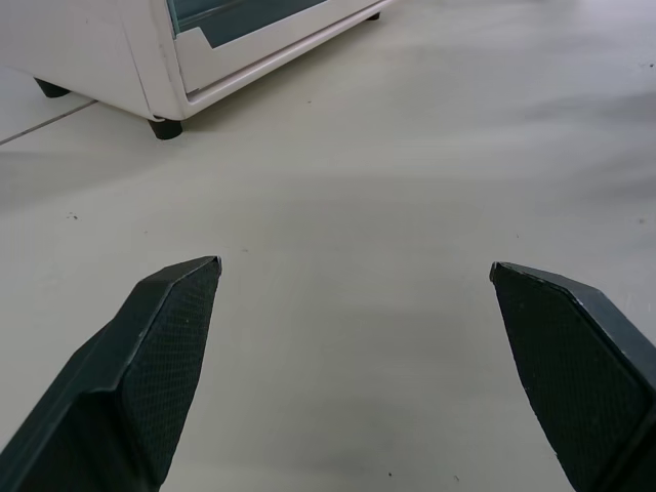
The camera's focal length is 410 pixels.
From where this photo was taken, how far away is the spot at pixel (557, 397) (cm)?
About 7.4 centimeters.
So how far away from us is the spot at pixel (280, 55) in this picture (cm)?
About 29.1 centimeters.
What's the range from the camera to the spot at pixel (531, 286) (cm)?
About 8.6 centimeters.
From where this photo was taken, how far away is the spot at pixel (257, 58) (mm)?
About 274 millimeters.
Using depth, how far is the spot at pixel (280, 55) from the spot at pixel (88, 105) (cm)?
About 16.0 centimeters.
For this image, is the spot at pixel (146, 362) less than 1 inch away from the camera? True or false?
False.
